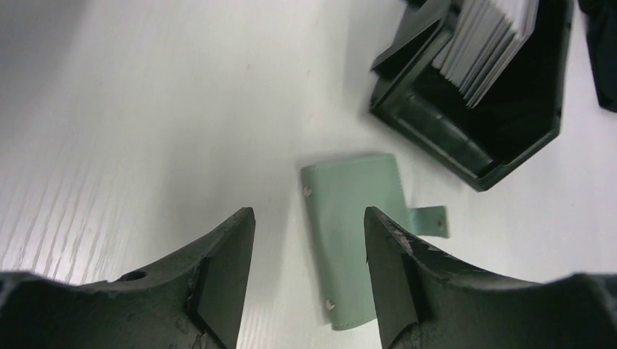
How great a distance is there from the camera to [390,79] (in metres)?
0.212

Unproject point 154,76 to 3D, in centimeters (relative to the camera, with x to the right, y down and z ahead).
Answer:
(-8.7, -5.4, 17.0)

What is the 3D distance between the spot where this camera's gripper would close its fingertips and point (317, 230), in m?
0.048

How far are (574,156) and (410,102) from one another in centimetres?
29.9

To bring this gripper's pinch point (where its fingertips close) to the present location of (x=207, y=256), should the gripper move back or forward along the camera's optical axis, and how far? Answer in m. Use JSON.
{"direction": "back", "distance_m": 0.061}

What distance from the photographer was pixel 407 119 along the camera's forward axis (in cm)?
20.7

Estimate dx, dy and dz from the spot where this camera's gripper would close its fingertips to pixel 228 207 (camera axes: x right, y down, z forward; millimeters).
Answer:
(-46, 0, 29)

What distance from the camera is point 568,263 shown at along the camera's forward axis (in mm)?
329

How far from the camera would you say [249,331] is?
0.173m

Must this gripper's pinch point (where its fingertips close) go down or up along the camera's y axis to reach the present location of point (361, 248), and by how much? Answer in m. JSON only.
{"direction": "down", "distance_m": 0.027}

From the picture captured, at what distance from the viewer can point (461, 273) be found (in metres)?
0.072

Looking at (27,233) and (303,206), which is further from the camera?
(303,206)

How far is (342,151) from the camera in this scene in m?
0.220

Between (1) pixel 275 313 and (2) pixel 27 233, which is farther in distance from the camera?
(1) pixel 275 313

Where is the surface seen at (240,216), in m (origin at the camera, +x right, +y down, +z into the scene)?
(-0.030, 0.017, 0.128)

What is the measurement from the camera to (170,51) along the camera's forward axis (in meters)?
0.176

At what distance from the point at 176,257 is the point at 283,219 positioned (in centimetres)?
10.5

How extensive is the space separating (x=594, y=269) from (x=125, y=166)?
1.534ft

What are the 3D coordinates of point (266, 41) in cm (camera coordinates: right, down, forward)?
(-3.1, -8.8, 20.5)

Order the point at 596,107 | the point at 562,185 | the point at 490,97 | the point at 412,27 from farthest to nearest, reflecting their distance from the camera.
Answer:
1. the point at 596,107
2. the point at 562,185
3. the point at 490,97
4. the point at 412,27

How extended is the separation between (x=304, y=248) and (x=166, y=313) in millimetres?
140

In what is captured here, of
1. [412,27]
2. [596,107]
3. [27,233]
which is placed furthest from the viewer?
[596,107]

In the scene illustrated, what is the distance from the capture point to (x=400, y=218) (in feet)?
0.716

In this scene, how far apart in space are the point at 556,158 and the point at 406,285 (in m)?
0.366

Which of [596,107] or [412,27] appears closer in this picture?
[412,27]

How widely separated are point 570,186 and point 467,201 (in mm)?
179

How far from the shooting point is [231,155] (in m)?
0.183
